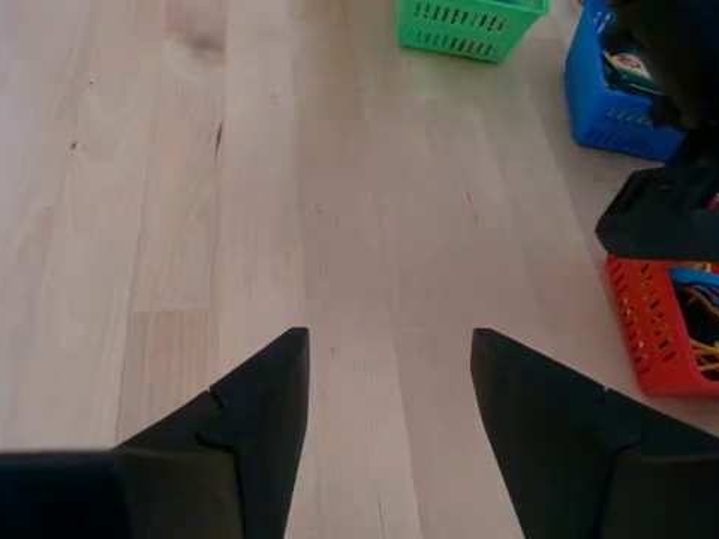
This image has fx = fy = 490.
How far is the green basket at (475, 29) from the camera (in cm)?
36.5
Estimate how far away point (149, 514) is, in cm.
3.7
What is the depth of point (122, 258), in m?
0.271
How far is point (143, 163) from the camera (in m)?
0.303
